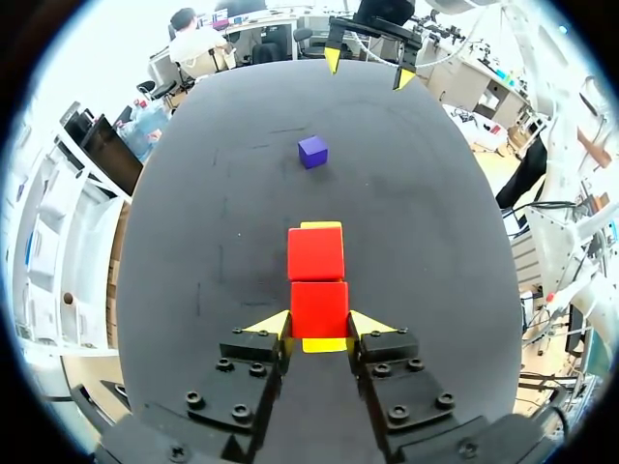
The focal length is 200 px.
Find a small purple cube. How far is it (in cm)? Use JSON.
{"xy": [312, 149], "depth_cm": 25.7}
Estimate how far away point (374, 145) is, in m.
0.30
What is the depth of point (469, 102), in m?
1.22
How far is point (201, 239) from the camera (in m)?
0.24
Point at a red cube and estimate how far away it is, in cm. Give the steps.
Pixel: (319, 304)
Edge pixels: (290, 310), (348, 310)
Span in pixels = 348 - 290 = 58 px
Real span ≈ 3.0 cm
Depth = focal length × real span / span in pixels = 200 × 3.0 / 58 = 10.3 cm
